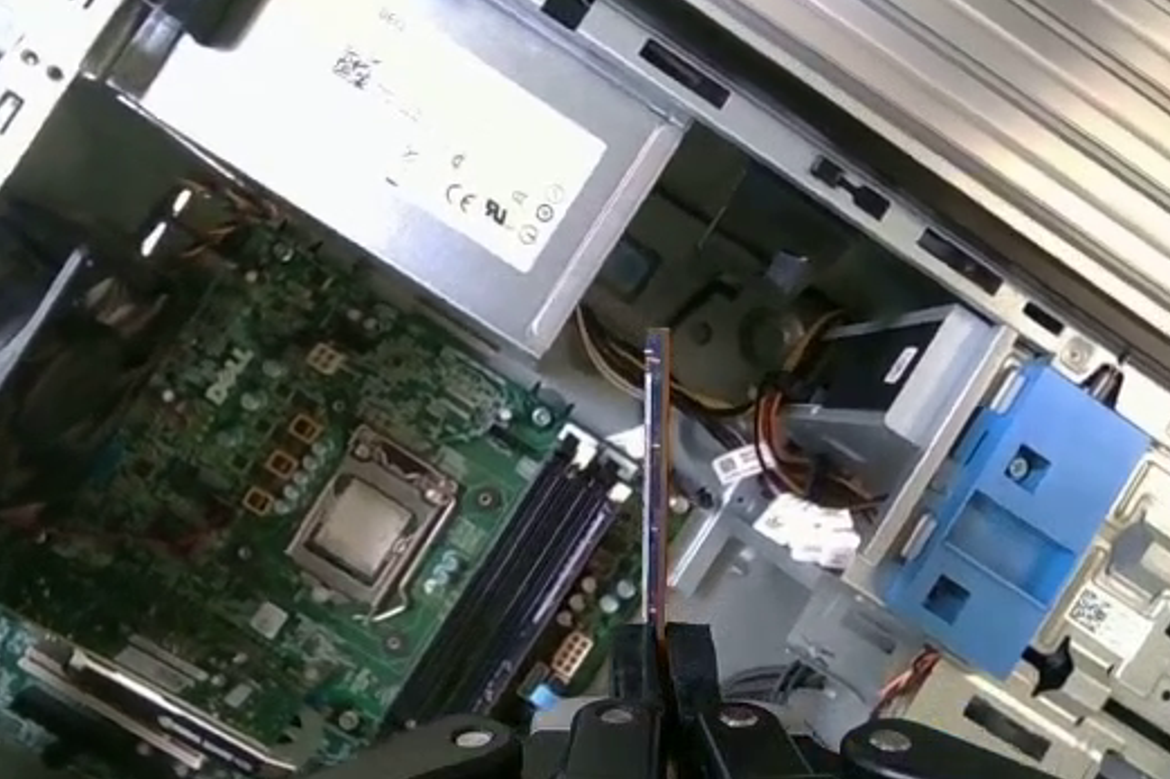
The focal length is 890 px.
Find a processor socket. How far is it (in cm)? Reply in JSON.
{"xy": [371, 524], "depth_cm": 38.1}
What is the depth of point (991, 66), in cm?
41.2
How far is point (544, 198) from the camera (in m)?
0.246
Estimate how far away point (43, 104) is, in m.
0.221
